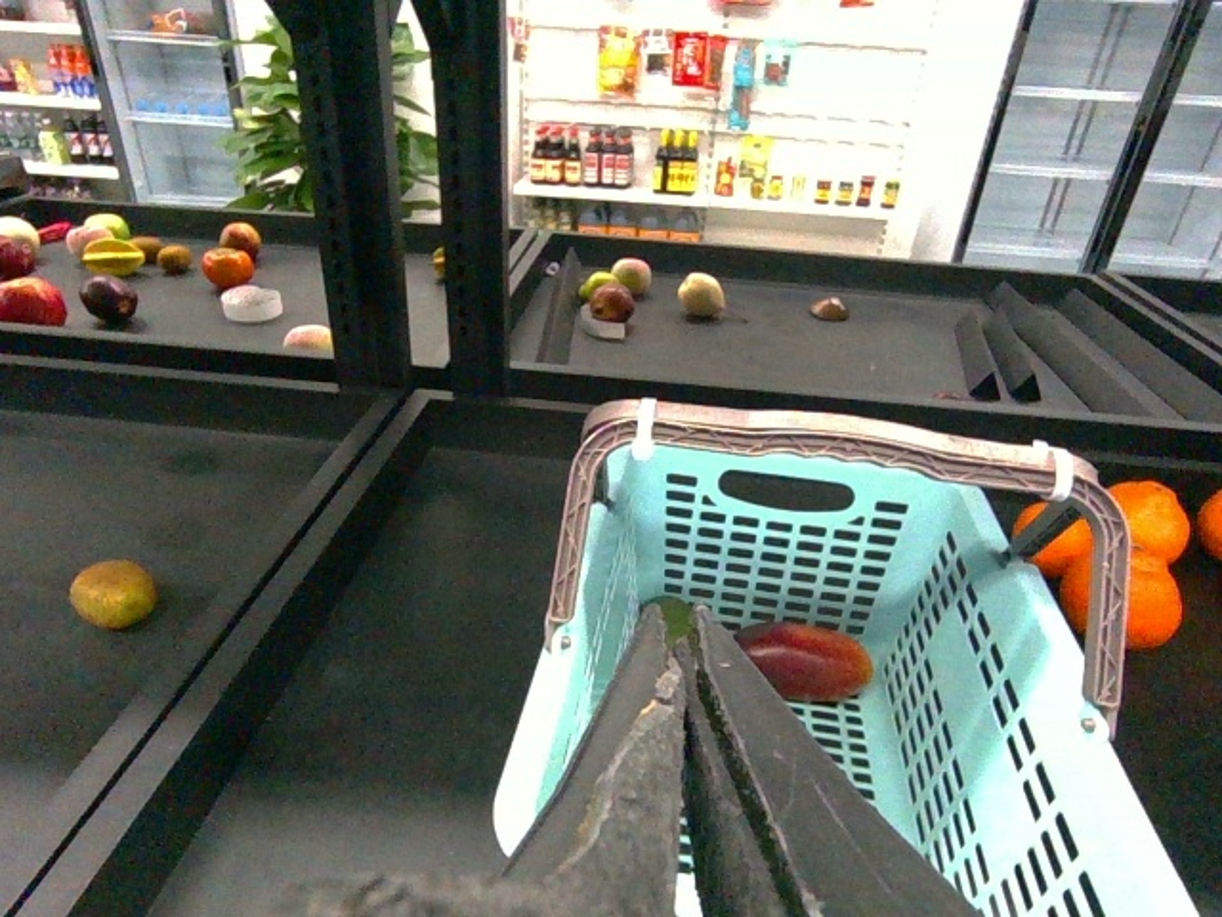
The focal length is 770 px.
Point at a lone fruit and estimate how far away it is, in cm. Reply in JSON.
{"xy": [113, 595], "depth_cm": 66.7}
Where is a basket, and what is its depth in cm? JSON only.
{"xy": [1032, 767], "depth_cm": 41.3}
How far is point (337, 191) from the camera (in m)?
0.856
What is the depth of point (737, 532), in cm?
63.3
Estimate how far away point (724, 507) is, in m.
0.621
